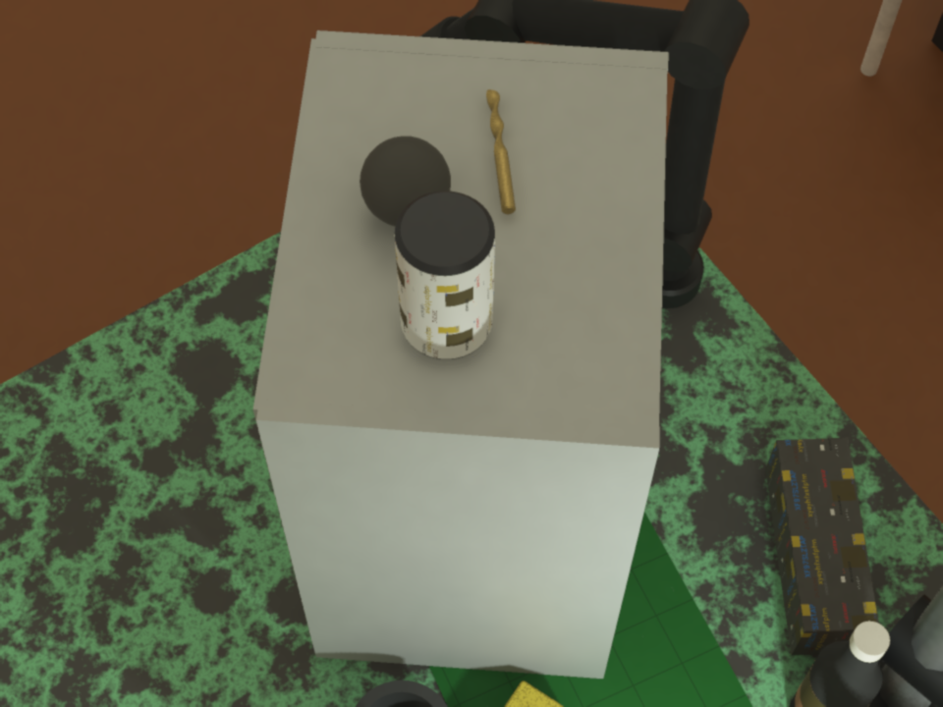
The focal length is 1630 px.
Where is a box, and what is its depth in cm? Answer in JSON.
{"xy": [819, 542], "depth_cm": 157.3}
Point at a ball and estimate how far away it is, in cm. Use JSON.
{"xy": [401, 176], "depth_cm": 115.5}
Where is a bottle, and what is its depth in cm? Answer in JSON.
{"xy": [846, 671], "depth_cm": 140.1}
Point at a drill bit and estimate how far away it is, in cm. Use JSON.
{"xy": [501, 155], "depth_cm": 122.8}
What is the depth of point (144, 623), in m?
1.605
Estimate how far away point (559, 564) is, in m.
1.324
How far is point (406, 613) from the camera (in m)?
1.456
